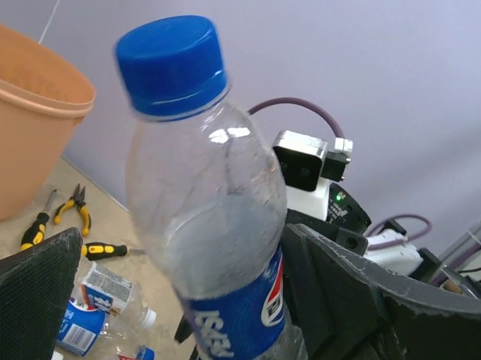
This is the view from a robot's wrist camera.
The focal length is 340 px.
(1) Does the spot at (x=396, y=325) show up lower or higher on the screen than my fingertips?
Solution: Lower
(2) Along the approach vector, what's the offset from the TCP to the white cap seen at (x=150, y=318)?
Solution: About 10 cm
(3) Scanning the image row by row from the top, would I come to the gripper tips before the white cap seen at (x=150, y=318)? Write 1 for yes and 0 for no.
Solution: 1
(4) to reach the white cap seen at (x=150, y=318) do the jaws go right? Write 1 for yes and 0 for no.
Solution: 0
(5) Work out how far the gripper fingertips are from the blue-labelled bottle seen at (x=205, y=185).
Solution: About 4 cm
